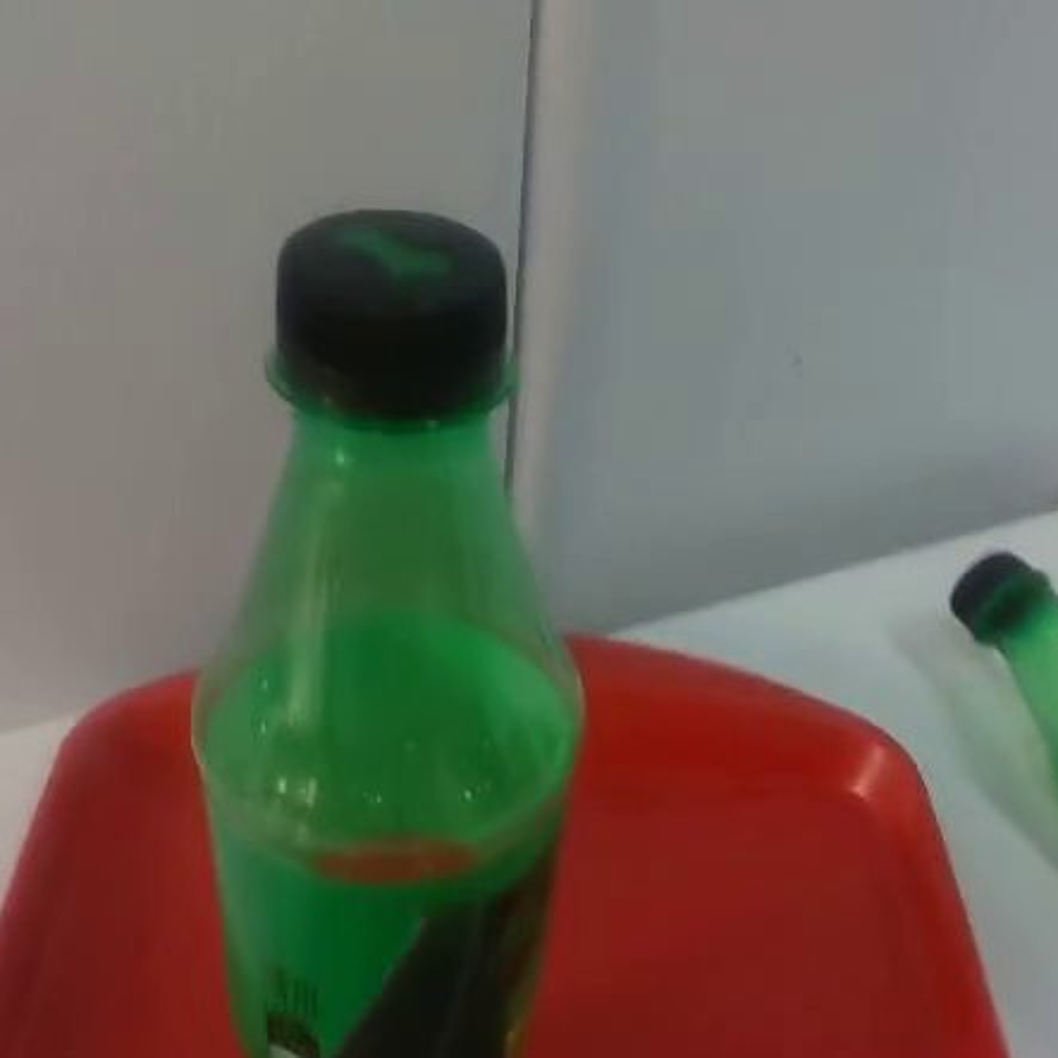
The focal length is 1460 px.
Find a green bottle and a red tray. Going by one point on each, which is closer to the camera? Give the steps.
Green bottle: pixel (388, 698), depth: about 21.0 cm
Red tray: pixel (765, 968), depth: about 39.5 cm
Comparison: 21.0 < 39.5
Closer: green bottle
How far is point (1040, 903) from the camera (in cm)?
42.7
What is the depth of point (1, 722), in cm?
44.3
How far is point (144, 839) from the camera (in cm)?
40.5
